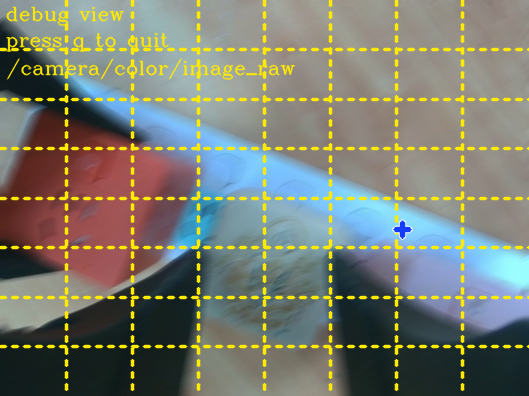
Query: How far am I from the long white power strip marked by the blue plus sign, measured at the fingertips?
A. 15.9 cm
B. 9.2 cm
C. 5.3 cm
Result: B.
